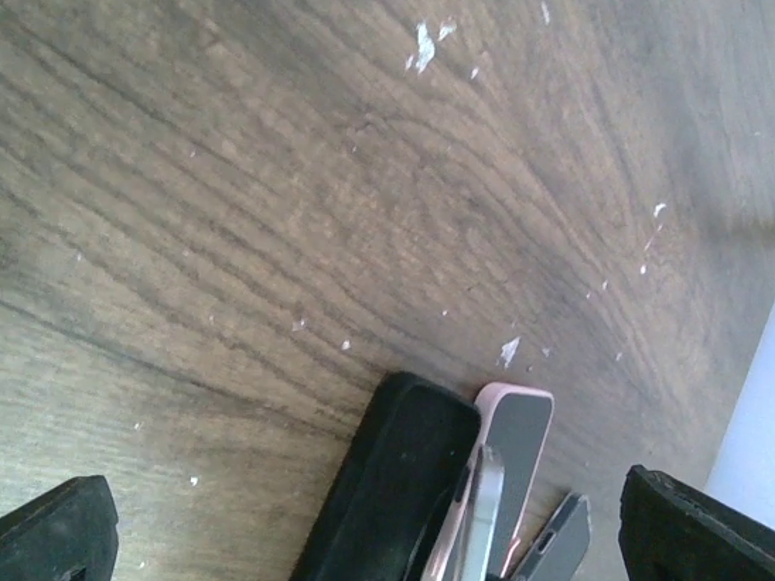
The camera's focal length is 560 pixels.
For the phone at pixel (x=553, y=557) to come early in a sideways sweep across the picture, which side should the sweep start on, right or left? Right
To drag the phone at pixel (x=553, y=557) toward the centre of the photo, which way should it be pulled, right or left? Left
